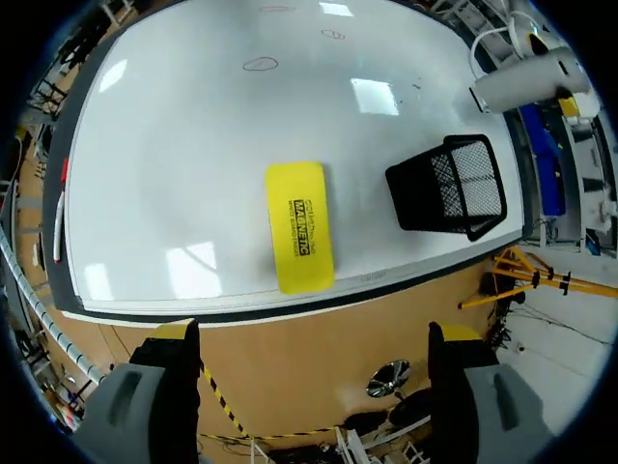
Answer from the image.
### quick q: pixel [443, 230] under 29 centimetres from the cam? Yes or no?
Yes

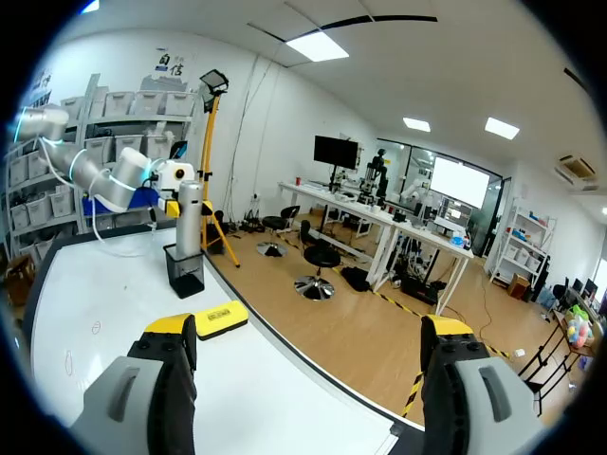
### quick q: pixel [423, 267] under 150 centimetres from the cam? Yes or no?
No

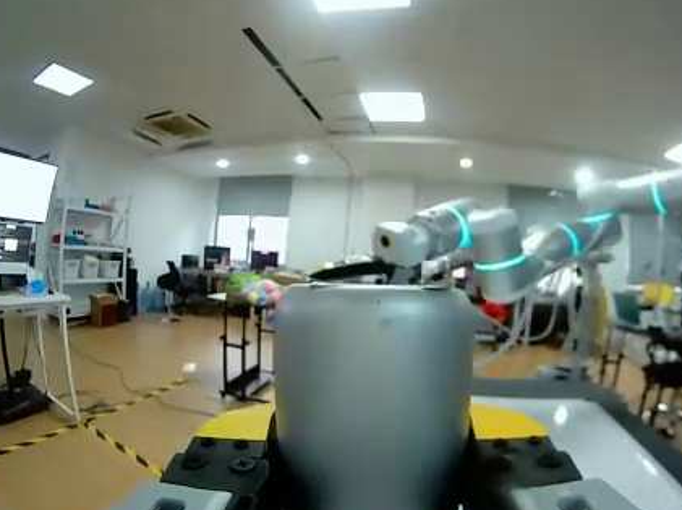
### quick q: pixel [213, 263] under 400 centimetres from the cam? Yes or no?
No

